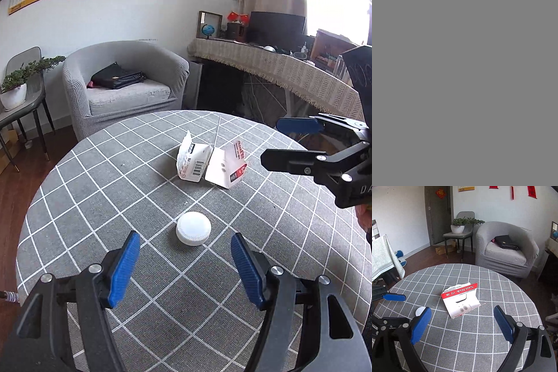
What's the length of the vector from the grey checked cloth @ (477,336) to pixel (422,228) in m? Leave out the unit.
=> 2.40
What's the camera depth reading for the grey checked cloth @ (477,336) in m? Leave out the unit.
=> 0.14
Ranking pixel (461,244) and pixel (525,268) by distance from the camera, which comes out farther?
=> pixel (461,244)
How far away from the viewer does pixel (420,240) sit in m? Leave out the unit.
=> 1.88
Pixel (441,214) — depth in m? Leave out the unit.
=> 1.96
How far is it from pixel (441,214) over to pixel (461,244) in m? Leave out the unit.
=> 1.33
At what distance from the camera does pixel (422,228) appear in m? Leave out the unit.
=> 1.77
